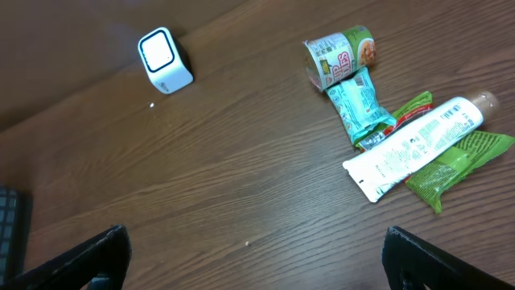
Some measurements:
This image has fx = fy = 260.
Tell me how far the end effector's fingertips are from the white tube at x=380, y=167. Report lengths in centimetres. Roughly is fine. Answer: I estimate 34 centimetres.
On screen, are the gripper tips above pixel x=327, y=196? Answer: No.
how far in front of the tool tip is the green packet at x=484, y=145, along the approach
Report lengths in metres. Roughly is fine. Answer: Approximately 0.24 metres.
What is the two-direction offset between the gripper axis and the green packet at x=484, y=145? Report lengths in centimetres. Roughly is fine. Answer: Go 30 centimetres to the right and 7 centimetres down.
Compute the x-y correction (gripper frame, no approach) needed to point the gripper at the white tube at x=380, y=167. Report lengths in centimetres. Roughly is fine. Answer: The sideways and vertical offset from the gripper's axis to the white tube at x=380, y=167 is 18 centimetres to the right and 12 centimetres down.
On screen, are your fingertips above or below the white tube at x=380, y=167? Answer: The fingertips appear below the white tube at x=380, y=167 in the photo.
